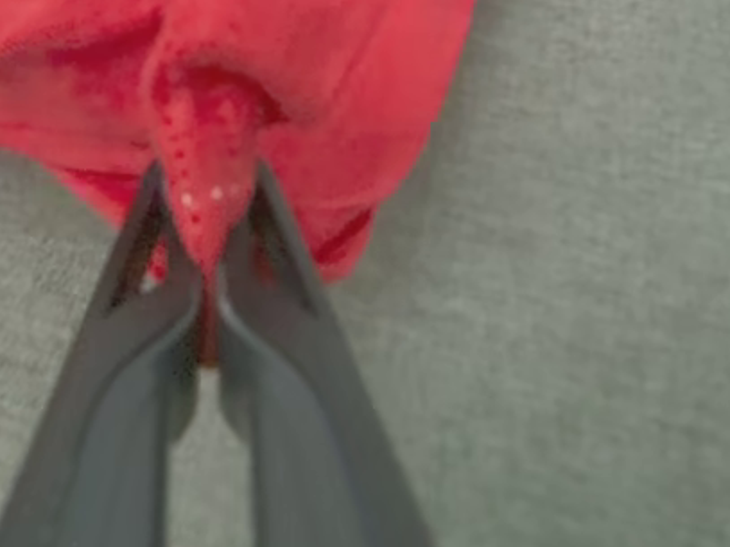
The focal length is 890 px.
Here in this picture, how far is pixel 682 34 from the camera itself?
18.5cm

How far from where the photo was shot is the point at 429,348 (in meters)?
0.153

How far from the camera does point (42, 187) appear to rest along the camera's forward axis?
158mm

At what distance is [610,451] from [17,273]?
0.102 m

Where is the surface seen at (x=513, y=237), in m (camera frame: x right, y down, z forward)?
(0.026, -0.007, 0.163)

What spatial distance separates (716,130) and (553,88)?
0.099ft

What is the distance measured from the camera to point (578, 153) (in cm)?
17.1

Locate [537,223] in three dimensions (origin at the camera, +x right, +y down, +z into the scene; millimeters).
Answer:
(30, -9, 164)

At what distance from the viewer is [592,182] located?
0.169 m

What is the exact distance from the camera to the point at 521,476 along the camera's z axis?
0.482 feet

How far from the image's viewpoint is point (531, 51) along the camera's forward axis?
0.591 feet

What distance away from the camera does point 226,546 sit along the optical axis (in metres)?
0.137

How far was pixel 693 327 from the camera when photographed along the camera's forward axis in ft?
0.524

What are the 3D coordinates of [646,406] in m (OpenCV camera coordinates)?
(0.043, 0.020, 0.154)
